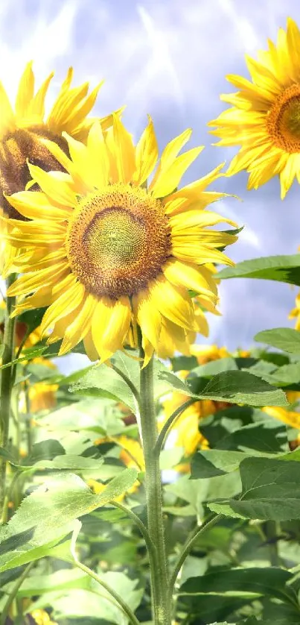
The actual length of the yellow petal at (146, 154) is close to 6.0 cm.
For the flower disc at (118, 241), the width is 10.3 cm.
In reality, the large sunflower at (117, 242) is 21.9 cm wide.
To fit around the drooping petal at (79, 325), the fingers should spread 1.7 cm.
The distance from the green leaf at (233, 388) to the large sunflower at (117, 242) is 16.8 cm.
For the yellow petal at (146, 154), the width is 2.0 cm.
